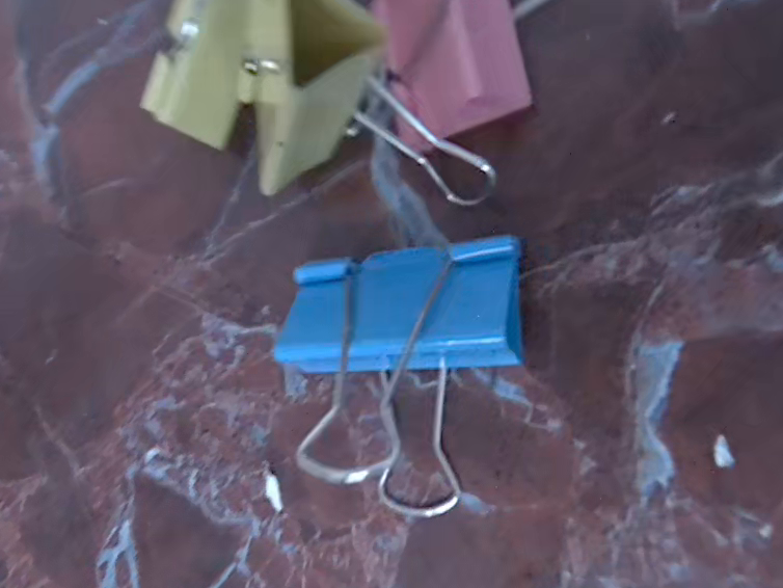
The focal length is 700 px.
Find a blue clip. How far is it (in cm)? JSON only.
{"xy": [473, 319], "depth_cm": 14.0}
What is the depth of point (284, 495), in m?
0.18
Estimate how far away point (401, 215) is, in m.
0.16
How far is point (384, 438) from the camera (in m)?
0.17
